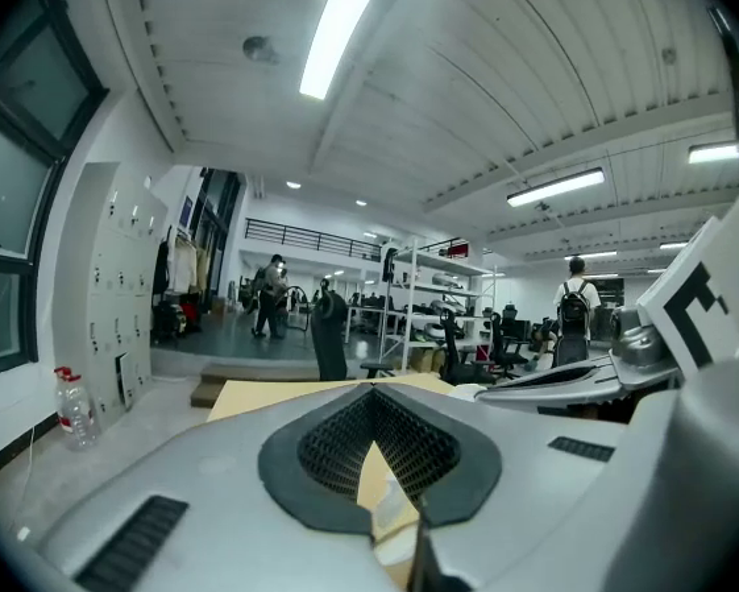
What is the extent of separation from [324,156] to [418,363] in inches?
110.51

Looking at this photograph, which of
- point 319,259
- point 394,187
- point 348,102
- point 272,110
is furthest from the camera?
point 319,259

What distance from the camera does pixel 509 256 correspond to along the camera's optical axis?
13.362 ft

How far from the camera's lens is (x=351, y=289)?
5.328m

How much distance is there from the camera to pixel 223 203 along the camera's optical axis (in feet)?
13.602

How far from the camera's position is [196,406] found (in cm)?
129.7

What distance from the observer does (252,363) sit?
2.113 m

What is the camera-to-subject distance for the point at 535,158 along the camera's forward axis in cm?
142.9

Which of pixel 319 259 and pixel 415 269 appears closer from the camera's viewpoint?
pixel 415 269

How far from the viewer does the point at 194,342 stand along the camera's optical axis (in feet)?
7.098

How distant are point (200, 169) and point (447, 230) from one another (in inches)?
170.66

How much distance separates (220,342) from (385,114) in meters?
3.437

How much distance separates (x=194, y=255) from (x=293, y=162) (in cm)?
185.9

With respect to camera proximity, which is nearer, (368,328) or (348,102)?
(348,102)

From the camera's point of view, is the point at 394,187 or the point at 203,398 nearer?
the point at 203,398

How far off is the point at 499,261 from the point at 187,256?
6.663 meters

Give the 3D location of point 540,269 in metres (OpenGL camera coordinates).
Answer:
(4.526, 0.651, -4.304)

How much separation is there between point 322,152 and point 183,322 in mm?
2787

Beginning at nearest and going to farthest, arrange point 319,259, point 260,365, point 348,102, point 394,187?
point 348,102 → point 260,365 → point 394,187 → point 319,259

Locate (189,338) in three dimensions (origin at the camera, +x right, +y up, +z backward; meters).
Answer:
(-2.546, -0.626, -2.237)

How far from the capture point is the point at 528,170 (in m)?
1.539

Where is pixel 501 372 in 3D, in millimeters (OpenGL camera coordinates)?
(2207, -1306, -2912)

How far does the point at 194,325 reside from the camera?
2.497 m
